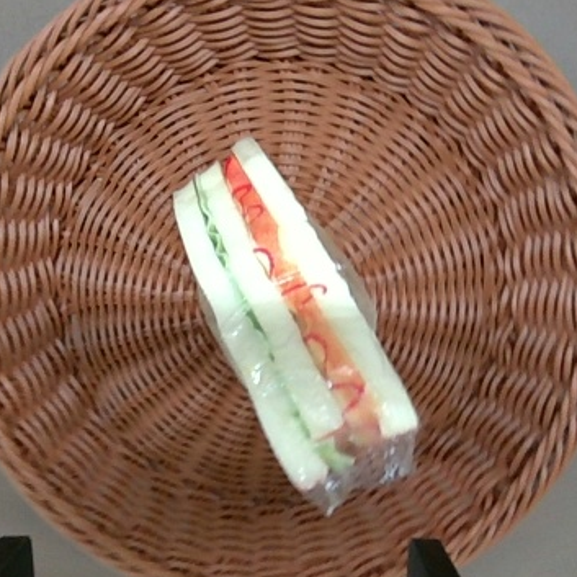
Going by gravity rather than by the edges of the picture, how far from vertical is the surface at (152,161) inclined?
83°
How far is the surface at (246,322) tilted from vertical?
47°
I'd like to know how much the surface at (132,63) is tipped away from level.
64°
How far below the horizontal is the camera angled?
83°
